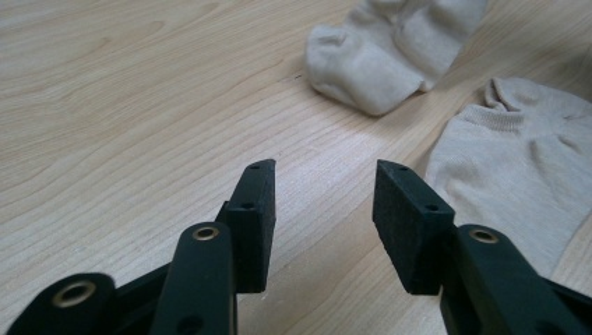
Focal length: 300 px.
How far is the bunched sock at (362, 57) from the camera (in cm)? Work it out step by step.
Physical size ≈ 9.4 cm
Edge pixels: (305, 57), (454, 57)
Apparent size = 454 − 305 = 149 px
Depth = focal length × physical size / apparent size = 300 × 9.4 / 149 = 18.9 cm
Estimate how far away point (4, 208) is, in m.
0.15
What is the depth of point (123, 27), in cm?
23.5
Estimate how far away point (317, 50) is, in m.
0.20
